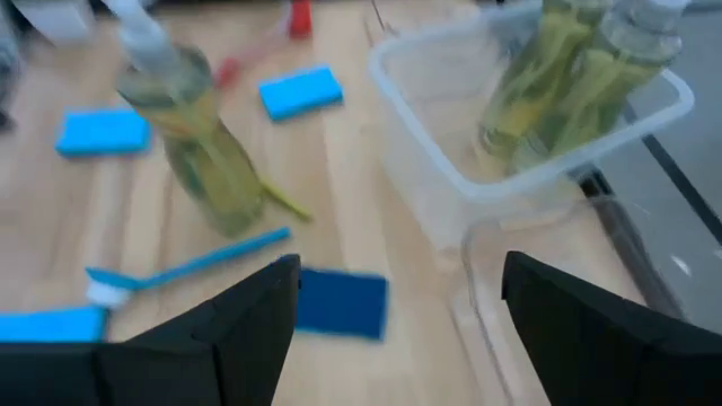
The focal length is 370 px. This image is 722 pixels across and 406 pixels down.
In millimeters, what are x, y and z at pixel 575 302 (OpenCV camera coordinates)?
(43, 20, 73)

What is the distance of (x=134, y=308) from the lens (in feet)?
1.180

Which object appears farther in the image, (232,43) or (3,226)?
(232,43)

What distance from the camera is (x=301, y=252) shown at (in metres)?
0.395

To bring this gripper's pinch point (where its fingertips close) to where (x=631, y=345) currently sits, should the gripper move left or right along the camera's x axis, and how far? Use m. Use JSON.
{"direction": "right", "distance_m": 0.034}

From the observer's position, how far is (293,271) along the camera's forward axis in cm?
9.9

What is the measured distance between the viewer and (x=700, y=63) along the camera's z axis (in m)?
1.870

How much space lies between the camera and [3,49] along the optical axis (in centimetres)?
51.8

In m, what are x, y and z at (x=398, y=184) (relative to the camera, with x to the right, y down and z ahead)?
(0.043, -0.024, 0.429)

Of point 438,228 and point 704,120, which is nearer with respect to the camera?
point 438,228

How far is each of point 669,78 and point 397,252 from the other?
0.308 meters

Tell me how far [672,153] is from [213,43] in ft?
6.114

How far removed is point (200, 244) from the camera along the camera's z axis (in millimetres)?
396

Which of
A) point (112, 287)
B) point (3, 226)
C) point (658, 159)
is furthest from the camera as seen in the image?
point (658, 159)

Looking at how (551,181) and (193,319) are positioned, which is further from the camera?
(551,181)

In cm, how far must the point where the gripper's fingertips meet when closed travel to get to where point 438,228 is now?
27.8

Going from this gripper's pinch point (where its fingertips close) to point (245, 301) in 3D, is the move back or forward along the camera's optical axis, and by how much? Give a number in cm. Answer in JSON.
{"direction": "back", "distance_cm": 3.6}

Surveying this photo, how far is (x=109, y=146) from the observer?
1.454 feet

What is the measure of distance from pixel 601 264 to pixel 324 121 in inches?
14.73

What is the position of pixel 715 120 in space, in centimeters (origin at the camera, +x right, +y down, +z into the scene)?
(162.9, -39.2, 166.0)

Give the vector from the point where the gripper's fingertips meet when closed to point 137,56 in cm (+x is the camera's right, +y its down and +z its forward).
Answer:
(-15.5, -11.3, 12.1)

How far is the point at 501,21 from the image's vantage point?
0.390 metres

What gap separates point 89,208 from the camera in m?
0.415

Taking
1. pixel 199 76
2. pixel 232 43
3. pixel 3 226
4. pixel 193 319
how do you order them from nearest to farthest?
pixel 193 319, pixel 199 76, pixel 3 226, pixel 232 43

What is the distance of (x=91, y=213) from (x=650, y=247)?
0.628m

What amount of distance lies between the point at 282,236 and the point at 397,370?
178 millimetres

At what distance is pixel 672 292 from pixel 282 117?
0.491 m
